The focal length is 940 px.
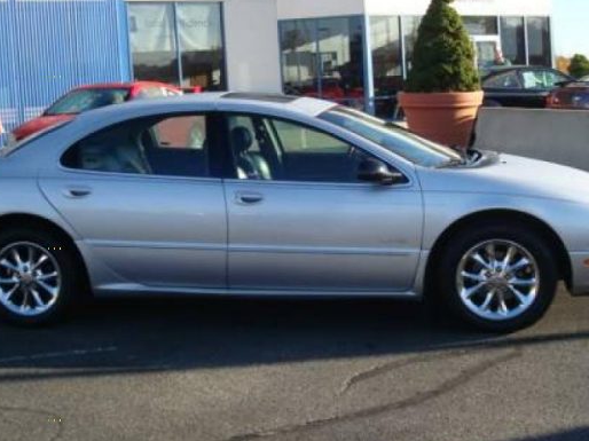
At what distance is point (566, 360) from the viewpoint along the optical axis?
5279 millimetres

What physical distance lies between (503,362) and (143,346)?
6.97 feet

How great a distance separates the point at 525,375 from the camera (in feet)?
16.6

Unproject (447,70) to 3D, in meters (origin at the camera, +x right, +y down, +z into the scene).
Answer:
(2.25, -2.21, 13.79)

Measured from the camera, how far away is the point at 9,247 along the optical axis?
235 inches

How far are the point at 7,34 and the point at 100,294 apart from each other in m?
13.9

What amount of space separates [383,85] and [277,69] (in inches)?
109

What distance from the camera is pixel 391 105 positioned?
24326 millimetres

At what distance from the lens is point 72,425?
14.7 feet

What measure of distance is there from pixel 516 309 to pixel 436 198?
0.84 m

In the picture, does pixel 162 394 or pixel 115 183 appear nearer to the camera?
pixel 162 394

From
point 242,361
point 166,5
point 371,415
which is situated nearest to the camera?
point 371,415

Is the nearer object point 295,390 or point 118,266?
point 295,390

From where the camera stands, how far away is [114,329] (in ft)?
19.8

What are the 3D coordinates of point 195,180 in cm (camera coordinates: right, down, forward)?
(-62, -25, 586)

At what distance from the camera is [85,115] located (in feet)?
20.5

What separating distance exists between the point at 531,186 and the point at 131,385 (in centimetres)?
267

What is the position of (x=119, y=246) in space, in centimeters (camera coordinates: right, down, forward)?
(-109, 16, 585)

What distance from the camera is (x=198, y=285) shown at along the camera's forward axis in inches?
231

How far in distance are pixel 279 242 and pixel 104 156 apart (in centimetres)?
129

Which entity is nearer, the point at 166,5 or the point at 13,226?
the point at 13,226

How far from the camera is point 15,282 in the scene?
235 inches

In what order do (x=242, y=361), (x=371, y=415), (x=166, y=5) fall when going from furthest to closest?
1. (x=166, y=5)
2. (x=242, y=361)
3. (x=371, y=415)
